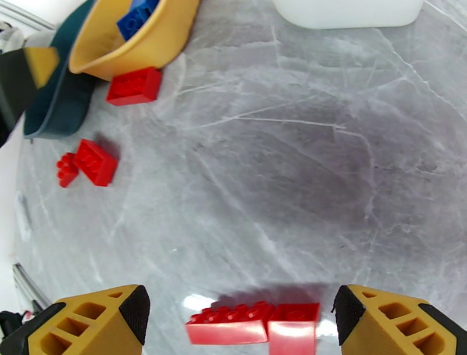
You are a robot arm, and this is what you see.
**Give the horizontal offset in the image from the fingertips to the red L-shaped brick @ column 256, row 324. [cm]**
0.9 centimetres right

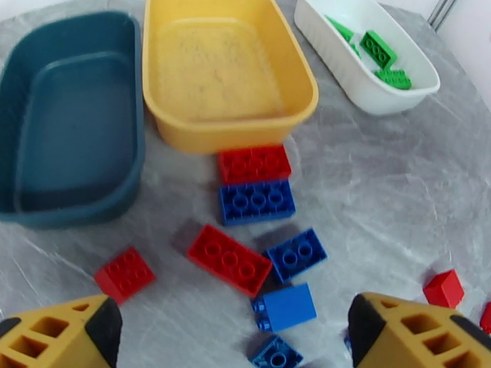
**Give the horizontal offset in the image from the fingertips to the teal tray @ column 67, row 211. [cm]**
12.0 centimetres left

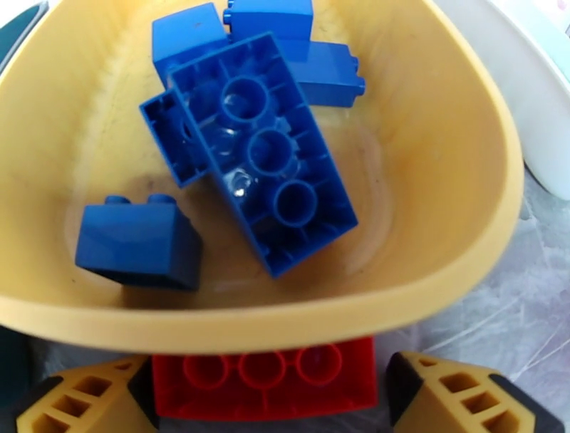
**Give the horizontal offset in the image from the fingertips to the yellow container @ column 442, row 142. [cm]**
4.9 centimetres right

